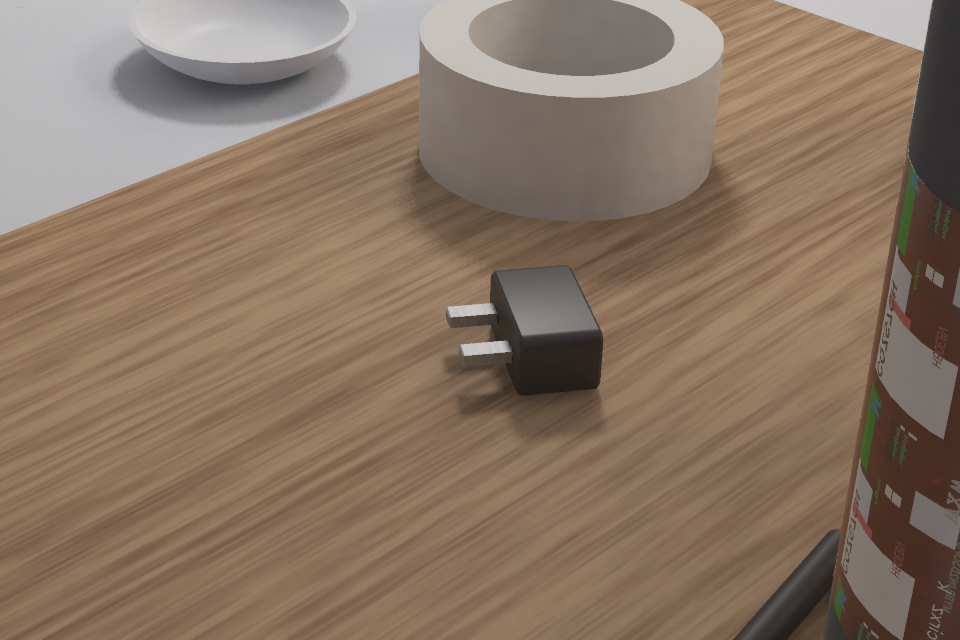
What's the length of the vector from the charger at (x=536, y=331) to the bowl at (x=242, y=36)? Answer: About 285 mm
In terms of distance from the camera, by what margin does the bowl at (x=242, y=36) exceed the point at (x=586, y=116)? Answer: About 147 mm
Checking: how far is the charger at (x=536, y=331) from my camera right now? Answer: About 521 mm
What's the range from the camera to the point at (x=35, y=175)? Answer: About 644 mm
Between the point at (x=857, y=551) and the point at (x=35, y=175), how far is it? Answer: About 379 mm
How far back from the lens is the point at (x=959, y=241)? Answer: About 319 mm
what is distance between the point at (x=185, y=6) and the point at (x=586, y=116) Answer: About 230 mm
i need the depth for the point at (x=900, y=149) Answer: About 679 mm
